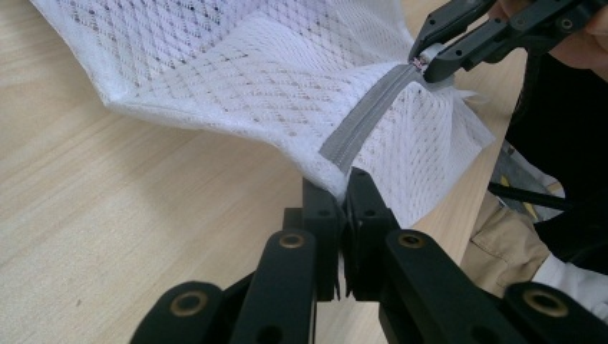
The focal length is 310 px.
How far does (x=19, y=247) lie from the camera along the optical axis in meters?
0.12

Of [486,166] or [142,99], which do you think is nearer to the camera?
[142,99]

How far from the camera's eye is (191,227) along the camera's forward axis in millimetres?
156

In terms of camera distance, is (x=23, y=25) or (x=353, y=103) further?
(x=23, y=25)

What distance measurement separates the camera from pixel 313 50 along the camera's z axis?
0.23 metres

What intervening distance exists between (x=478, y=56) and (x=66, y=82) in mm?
211

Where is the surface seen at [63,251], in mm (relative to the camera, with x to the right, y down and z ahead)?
(-101, 34, 130)

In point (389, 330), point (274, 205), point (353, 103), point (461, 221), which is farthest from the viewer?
point (461, 221)

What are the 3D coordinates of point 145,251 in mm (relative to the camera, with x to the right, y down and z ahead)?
(-73, 37, 143)

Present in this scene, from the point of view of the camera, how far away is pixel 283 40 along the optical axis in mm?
213

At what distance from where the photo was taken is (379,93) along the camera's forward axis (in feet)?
0.44

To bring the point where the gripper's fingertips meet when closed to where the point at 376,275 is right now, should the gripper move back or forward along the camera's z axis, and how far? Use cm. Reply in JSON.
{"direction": "back", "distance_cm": 3.3}

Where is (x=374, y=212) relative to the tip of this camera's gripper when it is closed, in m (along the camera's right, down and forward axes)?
(0.008, 0.004, -0.034)

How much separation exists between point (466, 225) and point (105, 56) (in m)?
0.27

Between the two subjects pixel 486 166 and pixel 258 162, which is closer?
pixel 258 162

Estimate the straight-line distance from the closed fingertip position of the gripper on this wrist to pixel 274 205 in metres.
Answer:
0.07

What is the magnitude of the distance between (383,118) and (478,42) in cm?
6.8

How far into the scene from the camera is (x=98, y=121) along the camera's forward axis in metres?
0.16

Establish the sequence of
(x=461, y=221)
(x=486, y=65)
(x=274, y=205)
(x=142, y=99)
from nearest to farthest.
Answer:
(x=142, y=99) < (x=274, y=205) < (x=461, y=221) < (x=486, y=65)

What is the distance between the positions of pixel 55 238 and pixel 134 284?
3.8cm

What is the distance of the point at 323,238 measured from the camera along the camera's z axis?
0.08m

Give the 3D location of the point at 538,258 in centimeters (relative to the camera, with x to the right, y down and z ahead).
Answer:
(26.1, 9.7, 34.0)

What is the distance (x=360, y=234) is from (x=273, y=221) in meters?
0.11

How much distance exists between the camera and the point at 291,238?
73 millimetres

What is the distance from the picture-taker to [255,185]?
181 mm

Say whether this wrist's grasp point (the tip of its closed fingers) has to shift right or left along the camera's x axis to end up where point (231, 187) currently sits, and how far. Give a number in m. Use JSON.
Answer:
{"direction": "left", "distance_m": 0.050}

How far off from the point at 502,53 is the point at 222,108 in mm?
150
